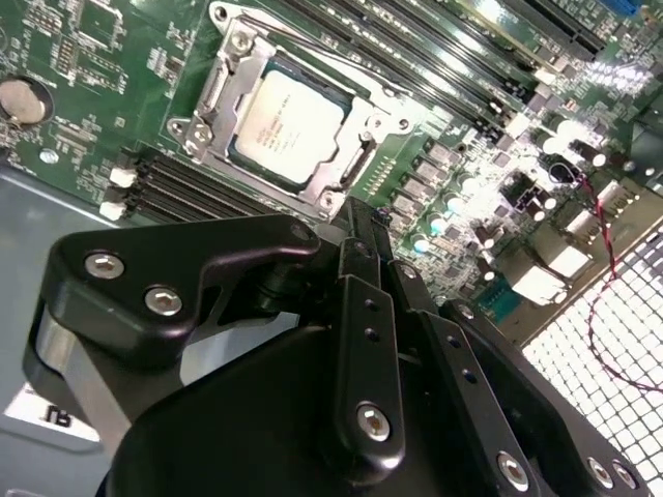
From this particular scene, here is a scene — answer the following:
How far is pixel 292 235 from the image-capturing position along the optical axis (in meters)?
0.11

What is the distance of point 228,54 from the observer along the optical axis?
17.7 cm

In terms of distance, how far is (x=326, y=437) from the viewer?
6.2 cm

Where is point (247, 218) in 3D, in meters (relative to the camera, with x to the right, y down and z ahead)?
(-0.021, -0.007, 0.104)

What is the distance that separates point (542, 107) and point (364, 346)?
170mm

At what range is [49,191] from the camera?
0.21 metres

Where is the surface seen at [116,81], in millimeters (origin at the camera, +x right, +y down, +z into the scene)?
(-99, -76, 188)

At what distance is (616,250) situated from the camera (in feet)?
0.64

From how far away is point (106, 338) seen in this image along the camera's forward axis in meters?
0.07

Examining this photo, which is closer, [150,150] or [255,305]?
[255,305]

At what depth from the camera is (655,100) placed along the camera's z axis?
0.623ft

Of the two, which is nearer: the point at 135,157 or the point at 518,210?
the point at 135,157

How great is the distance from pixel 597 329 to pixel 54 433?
22.2 centimetres

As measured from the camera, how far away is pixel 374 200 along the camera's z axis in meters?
0.22

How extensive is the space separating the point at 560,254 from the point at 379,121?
111 millimetres

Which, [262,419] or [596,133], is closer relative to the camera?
[262,419]

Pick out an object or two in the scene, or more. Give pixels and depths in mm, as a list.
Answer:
- green board (104, 62): 184 mm

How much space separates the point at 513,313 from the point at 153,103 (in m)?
0.22
